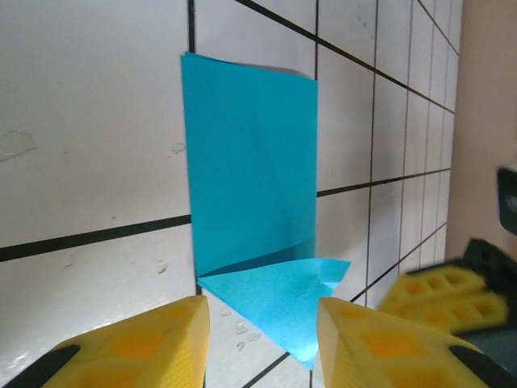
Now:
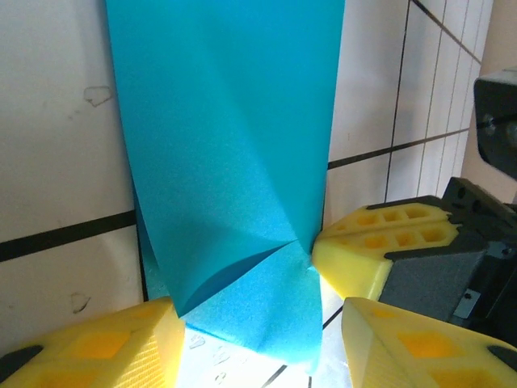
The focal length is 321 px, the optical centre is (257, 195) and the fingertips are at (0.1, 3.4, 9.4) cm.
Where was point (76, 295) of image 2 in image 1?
[160, 262]
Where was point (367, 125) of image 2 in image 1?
[348, 165]
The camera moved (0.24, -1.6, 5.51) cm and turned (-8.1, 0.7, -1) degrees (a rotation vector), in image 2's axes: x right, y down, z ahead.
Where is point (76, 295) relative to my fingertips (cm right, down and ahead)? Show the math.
Same point in image 1: (160, 262)
Lens distortion: small
Corrected for the turn = (160, 262) rotated by (8.1, -0.7, 1) degrees = (157, 214)
Parallax in x = 157 - 76 = 81 px
Pixels from centre = 157 - 257 = -100 px
Depth = (focal length * move right - pixels from centre * move ahead) / parallax = (321 * 0.24 - (-100) * 5.51) / 81 = (77.04 - (-551)) / 81 = 628.04 / 81 = 7.8 cm
Right of the camera = (x - centre x) * depth / focal length = (76 - 257) * 7.8 / 321 = -4.4 cm
Down from the camera = (y - centre y) * depth / focal length = (295 - 195) * 7.8 / 321 = 2.4 cm
From the fingertips = (right, down, depth) - fingertips = (-4.4, 2.4, 7.8) - (0.1, 3.4, 9.4) = (-4.5, -1.0, -1.6) cm
Between the fingers? maybe
